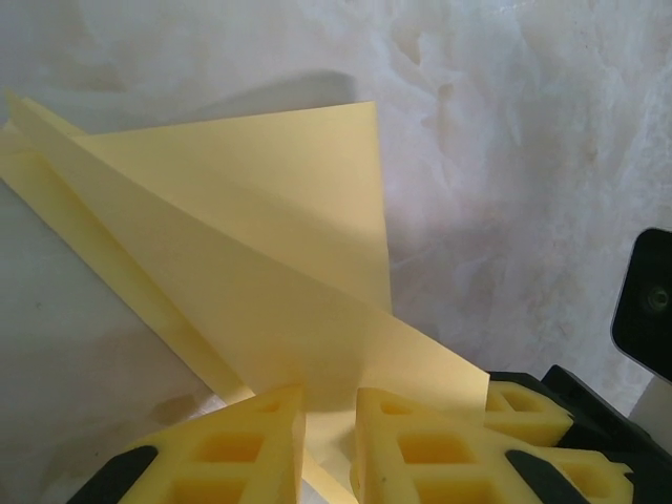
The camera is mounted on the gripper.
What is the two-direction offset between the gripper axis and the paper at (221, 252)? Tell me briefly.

Just 2.3 cm to the left and 3.5 cm up.

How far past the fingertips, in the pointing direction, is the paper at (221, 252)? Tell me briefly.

About 0.8 cm.

